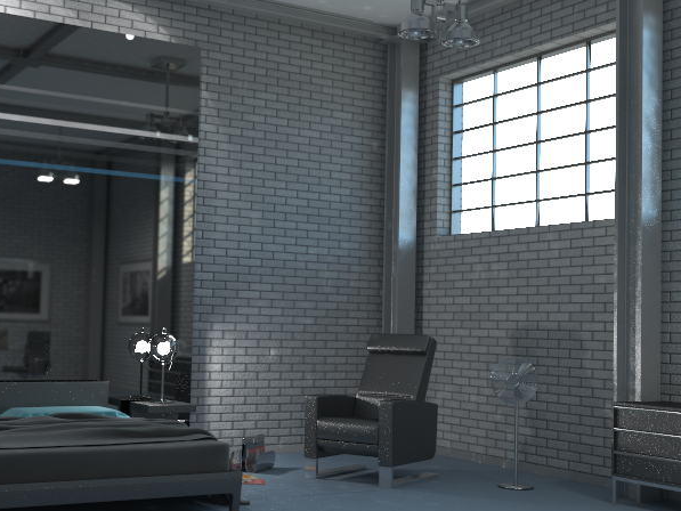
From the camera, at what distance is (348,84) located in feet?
31.6

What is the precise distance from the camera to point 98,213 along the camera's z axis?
26.4ft

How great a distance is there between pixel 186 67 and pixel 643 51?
12.0 feet

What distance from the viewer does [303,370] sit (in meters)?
9.21

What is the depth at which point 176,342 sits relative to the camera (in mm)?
8019

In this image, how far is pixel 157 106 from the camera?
8382 mm

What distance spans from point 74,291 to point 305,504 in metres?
2.72

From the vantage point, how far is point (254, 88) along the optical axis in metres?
9.06

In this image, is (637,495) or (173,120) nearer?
(637,495)

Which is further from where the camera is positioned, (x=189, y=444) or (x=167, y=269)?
(x=167, y=269)

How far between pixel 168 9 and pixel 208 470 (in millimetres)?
4382

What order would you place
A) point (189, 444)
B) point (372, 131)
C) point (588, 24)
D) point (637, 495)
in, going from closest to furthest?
point (189, 444)
point (637, 495)
point (588, 24)
point (372, 131)

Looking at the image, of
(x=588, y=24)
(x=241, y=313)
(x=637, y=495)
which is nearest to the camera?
(x=637, y=495)

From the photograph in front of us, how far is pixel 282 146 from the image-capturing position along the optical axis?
30.2 ft

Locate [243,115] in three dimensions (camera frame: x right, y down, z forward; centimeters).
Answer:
(-86, -124, 899)

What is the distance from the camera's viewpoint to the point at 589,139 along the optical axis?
27.1 ft

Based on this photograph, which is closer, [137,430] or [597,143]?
[137,430]

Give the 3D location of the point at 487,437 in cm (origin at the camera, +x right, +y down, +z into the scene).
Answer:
(126, 156, 873)

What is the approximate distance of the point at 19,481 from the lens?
5328 millimetres

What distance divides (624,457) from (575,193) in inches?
93.7

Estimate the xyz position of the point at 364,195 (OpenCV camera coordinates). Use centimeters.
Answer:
(22, -57, 967)

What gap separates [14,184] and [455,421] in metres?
4.32

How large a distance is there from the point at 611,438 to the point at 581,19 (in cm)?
332
